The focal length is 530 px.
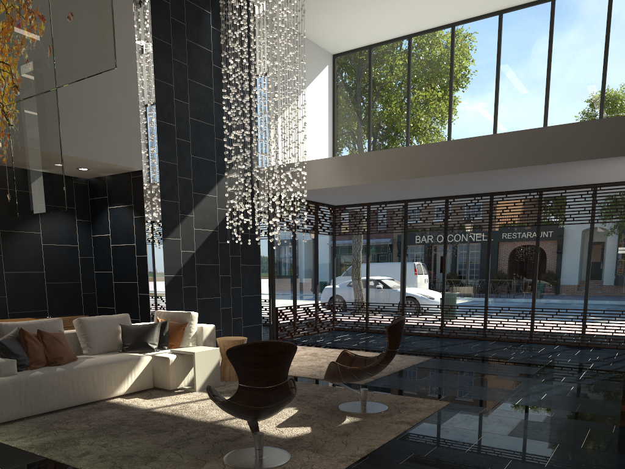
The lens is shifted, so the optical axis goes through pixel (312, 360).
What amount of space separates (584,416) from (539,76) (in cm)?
713

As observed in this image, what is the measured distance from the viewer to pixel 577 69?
8908 mm

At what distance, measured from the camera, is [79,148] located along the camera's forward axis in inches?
264

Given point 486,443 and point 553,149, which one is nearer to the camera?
point 486,443

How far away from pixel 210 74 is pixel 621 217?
7.14 metres

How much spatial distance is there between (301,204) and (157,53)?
389 cm

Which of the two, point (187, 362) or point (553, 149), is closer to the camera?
point (187, 362)

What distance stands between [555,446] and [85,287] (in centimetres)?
717

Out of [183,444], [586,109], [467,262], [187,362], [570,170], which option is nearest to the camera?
[183,444]

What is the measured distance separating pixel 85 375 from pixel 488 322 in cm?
759

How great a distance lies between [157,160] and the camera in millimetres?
7718

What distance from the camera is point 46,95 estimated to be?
257cm

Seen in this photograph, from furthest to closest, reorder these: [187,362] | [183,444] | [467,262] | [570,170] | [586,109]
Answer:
[467,262] → [586,109] → [570,170] → [187,362] → [183,444]

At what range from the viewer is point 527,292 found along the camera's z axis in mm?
9848

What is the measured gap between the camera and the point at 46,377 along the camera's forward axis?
5.00m

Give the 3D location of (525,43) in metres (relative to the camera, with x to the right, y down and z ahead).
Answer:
(3.76, -5.59, 9.27)

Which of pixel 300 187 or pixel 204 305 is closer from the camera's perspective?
pixel 204 305

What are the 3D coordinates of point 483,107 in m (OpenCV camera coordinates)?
(3.19, -4.71, 9.80)

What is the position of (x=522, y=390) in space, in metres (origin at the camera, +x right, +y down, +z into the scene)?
(2.41, 0.34, 6.03)

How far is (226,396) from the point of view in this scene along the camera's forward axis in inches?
227

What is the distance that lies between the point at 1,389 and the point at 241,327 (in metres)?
5.22

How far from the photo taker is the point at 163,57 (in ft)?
25.1

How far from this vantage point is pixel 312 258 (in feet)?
37.2
